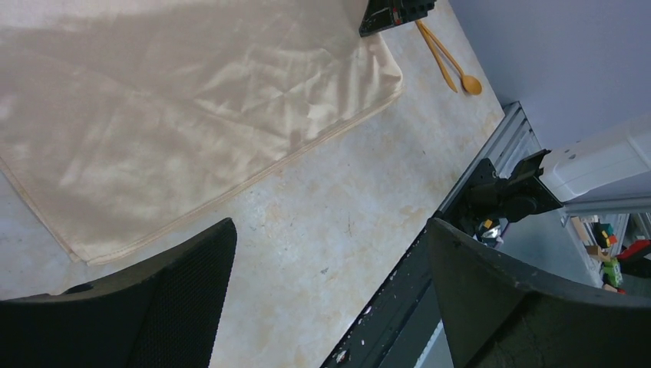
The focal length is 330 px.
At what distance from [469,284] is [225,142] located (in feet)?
1.022

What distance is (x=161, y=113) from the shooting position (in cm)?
32.7

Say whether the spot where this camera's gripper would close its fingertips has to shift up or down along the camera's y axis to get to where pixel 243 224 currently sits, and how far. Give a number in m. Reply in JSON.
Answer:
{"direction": "down", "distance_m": 0.024}

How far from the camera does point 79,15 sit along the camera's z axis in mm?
299

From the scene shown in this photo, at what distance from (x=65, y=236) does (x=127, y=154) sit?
0.278 feet

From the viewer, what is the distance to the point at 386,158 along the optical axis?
49.3cm

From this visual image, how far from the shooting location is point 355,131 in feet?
1.528

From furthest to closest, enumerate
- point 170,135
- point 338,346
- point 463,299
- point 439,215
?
point 439,215, point 338,346, point 170,135, point 463,299

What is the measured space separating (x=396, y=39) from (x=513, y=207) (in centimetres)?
32.3

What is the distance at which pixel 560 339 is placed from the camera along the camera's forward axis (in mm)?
61

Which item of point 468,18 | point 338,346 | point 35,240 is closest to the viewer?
point 35,240

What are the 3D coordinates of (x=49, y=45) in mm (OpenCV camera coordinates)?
(-244, -120, 284)

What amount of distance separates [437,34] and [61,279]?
0.642 meters

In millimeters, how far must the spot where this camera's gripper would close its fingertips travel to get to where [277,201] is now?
243

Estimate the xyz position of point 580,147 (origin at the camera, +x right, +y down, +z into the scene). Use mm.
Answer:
(320, -47, 421)

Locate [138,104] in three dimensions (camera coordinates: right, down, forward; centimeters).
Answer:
(-18.5, -7.7, 31.7)

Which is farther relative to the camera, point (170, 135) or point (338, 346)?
point (338, 346)

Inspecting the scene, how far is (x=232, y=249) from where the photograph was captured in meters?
0.144

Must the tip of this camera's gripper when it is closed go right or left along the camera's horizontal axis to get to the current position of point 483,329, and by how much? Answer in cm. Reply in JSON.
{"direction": "right", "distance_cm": 4.3}

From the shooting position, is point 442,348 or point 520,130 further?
point 520,130

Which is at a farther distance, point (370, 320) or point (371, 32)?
point (371, 32)

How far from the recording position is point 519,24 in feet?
2.134

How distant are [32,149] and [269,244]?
225 mm

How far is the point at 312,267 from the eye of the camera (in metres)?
0.399

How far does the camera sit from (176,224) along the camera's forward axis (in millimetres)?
321

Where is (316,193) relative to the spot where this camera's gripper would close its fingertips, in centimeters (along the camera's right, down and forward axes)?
(-1.8, -0.7, 26.7)

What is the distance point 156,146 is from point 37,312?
0.304 metres
